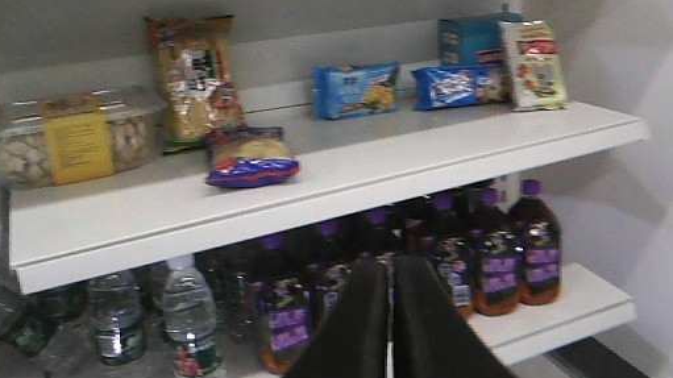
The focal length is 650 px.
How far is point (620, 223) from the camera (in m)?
1.346
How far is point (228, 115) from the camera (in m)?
0.986
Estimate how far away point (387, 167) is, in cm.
86.9
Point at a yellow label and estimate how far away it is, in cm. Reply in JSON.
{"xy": [75, 136], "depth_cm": 83.2}
